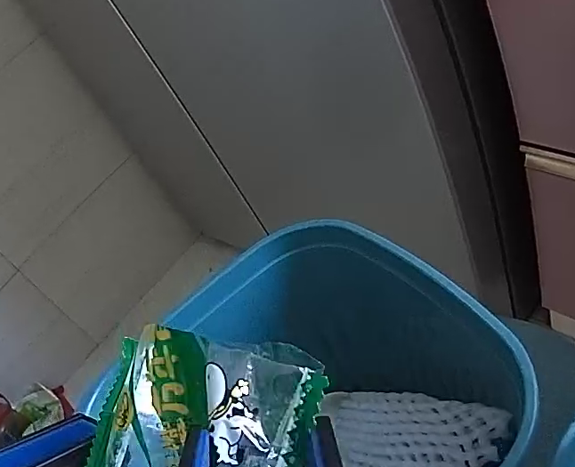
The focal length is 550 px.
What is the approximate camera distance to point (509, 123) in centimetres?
64.0

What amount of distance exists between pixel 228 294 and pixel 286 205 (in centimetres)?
67.2

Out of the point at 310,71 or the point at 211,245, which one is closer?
the point at 310,71

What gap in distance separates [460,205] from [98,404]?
50.6cm

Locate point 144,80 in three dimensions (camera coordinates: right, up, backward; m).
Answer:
(-0.257, 0.287, -0.958)

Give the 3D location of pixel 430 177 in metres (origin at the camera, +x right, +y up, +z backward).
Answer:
(0.170, 0.069, -0.637)

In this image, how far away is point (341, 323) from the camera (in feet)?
1.035

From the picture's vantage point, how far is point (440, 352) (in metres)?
0.244

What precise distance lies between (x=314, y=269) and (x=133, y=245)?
1156 mm

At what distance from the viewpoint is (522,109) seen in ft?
1.893

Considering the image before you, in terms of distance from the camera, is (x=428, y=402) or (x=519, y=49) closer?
(x=428, y=402)

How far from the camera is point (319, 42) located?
0.586 m

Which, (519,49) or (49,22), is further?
(49,22)

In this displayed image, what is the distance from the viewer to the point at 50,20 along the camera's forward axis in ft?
3.319

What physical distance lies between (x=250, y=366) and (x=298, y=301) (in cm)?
18.8

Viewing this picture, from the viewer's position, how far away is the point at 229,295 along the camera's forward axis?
303mm

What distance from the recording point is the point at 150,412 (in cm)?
13.5
